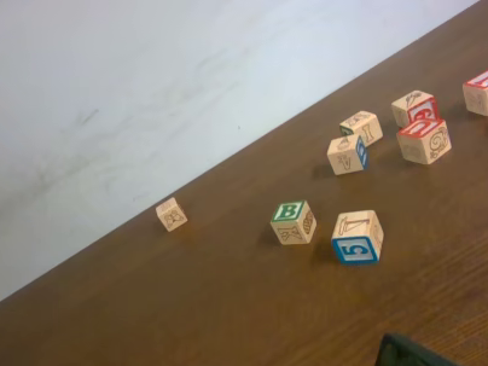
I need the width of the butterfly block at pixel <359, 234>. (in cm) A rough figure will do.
4 cm.
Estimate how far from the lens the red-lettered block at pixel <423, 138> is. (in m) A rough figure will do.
0.36 m.
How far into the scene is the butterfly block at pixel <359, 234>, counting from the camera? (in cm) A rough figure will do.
30 cm.
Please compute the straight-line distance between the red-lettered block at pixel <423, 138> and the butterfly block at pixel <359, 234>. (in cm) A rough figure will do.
13 cm.
